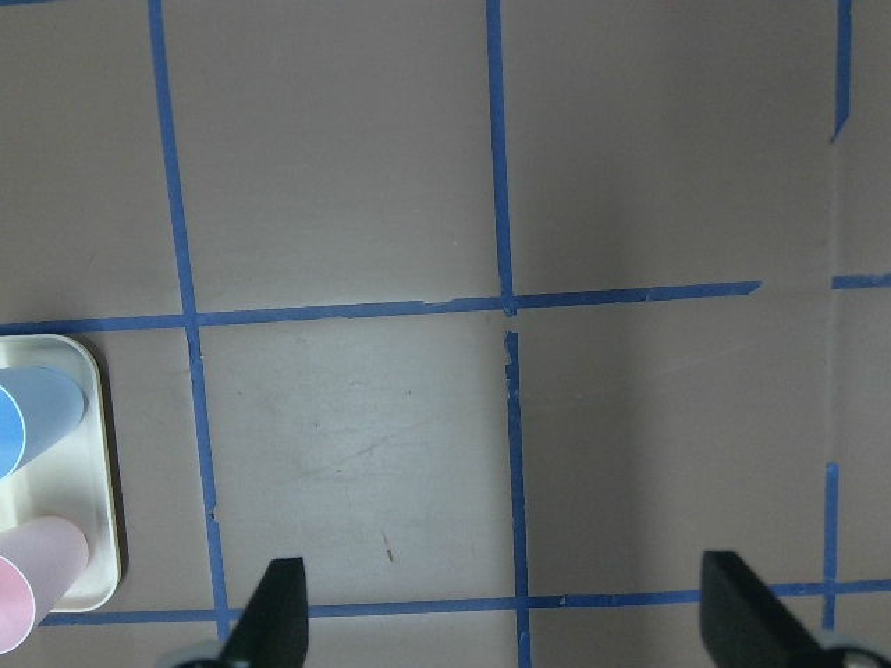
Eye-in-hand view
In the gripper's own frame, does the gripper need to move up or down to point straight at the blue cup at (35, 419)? down
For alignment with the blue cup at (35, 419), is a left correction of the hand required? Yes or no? yes
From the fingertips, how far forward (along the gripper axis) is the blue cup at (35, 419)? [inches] 10.4in
